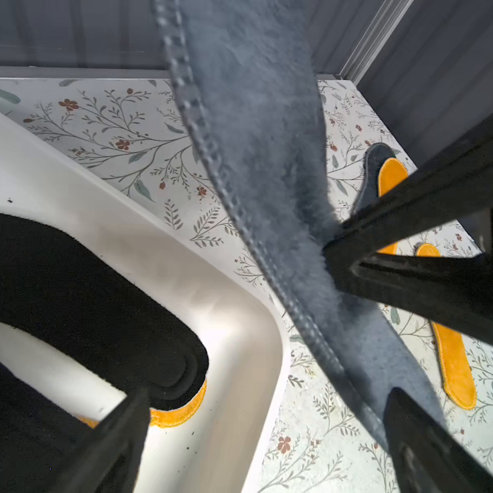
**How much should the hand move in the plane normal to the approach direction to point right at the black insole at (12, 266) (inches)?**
You'd move 7.9 inches to the left and 1.0 inches down.

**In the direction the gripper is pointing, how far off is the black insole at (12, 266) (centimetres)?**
Roughly 12.8 centimetres ahead of the tips.

